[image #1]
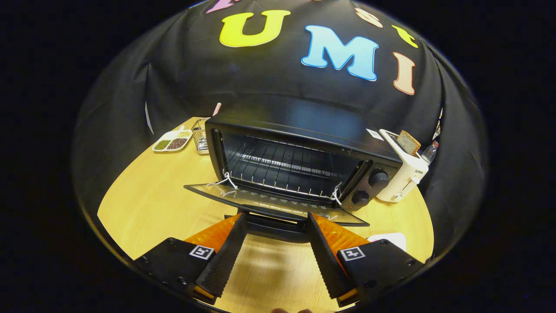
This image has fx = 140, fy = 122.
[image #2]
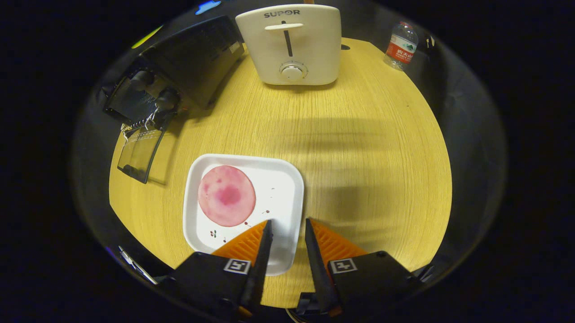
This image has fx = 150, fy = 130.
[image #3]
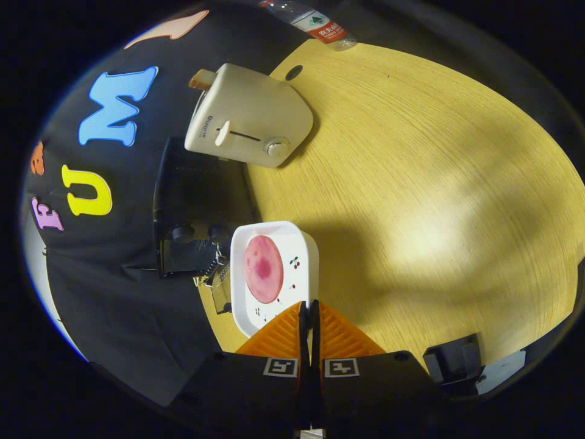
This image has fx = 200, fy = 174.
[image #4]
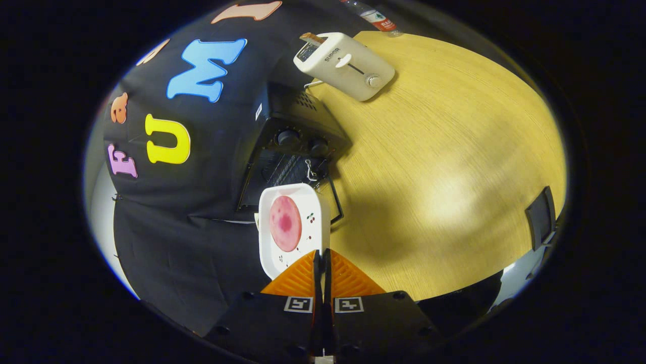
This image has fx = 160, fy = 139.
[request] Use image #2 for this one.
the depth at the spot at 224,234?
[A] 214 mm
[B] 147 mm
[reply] [B]
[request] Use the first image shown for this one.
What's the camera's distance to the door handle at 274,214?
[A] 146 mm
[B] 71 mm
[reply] [A]
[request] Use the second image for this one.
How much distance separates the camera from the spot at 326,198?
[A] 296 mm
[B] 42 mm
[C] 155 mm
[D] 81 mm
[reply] [C]
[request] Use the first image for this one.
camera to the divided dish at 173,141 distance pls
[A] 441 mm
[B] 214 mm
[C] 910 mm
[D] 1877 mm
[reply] [A]
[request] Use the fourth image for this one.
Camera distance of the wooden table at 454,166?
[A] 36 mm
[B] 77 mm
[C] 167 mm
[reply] [C]
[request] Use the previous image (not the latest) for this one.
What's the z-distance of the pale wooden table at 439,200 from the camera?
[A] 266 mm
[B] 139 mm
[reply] [B]
